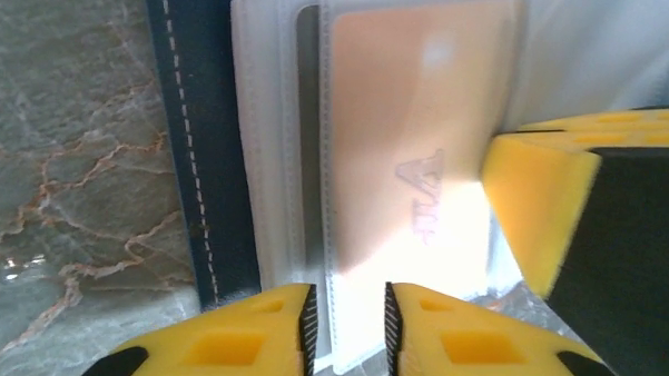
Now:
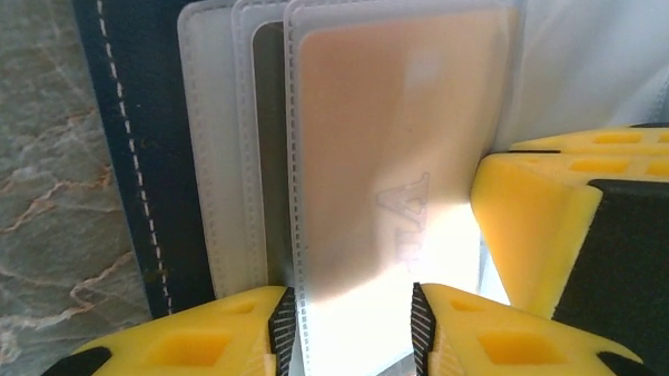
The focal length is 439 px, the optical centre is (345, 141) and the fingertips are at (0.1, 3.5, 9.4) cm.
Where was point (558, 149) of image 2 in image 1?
[562, 128]
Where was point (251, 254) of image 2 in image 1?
[290, 222]
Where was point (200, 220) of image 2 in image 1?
[246, 185]
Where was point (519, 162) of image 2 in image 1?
[526, 142]
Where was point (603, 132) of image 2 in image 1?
[605, 115]
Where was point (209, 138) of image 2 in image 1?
[258, 108]
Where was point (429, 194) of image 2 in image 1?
[443, 169]
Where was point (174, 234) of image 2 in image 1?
[216, 193]
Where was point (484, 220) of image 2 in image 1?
[493, 195]
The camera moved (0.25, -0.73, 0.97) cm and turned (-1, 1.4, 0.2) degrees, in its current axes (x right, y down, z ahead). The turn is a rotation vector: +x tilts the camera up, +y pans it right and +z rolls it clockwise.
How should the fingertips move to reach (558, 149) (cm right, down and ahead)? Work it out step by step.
In image 1: (562, 128)
Lens distortion: small
With the camera's turn undone = (562, 128) rotated by (1, -1.4, -0.2) degrees = (549, 120)
Disparity in y = 120 − 149 = -29 px
Pixels from centre = 120 − 141 = -21 px
Depth = (focal length × move down − pixels from centre × move ahead) / disparity = (439 × (-0.73) − (-21) × 0.97) / (-29) = (-320.47 − (-20.37)) / (-29) = -300.1 / (-29) = 10.3 cm
Right of the camera = (x − centre x) × depth / focal length = (558 − 345) × 10.3 / 439 = 5.0 cm
Down from the camera = (y − centre y) × depth / focal length = (149 − 141) × 10.3 / 439 = 0.2 cm
Offset = (right, down, depth) − fingertips = (5.0, 0.2, 10.3) − (0.1, 3.5, 9.4) = (4.9, -3.3, 0.9) cm
Would closing now pinch that exact spot? no
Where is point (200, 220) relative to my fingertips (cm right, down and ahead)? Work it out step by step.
In image 1: (246, 185)
Lens distortion: small
With the camera's turn undone = (246, 185) rotated by (1, -1.4, -0.2) degrees = (235, 178)
Disparity in y = 178 − 220 = -42 px
Pixels from centre = 178 − 141 = 37 px
Depth = (focal length × move down − pixels from centre × move ahead) / disparity = (439 × (-0.73) − 37 × 0.97) / (-42) = (-320.47 − 35.89) / (-42) = -356.36 / (-42) = 8.5 cm
Right of the camera = (x − centre x) × depth / focal length = (200 − 345) × 8.5 / 439 = -2.8 cm
Down from the camera = (y − centre y) × depth / focal length = (220 − 141) × 8.5 / 439 = 1.5 cm
Offset = (right, down, depth) − fingertips = (-2.8, 1.5, 8.5) − (0.1, 3.5, 9.4) = (-2.9, -2.0, -0.9) cm
Would closing now pinch that exact spot? no
